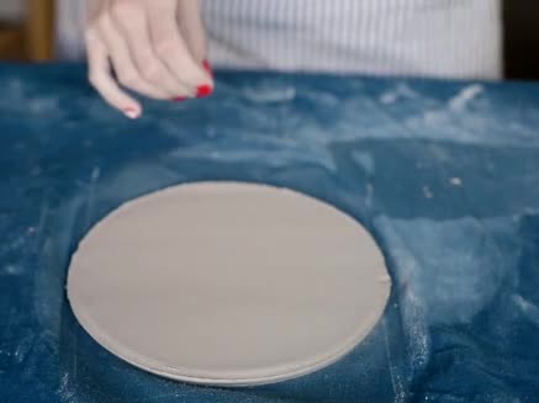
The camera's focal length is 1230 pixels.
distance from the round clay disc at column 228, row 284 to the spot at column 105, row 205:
13 cm.
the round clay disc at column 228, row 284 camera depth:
84 cm.
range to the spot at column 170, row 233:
89 cm.
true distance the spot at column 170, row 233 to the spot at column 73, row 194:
9 cm.
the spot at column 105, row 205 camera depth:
92 cm.
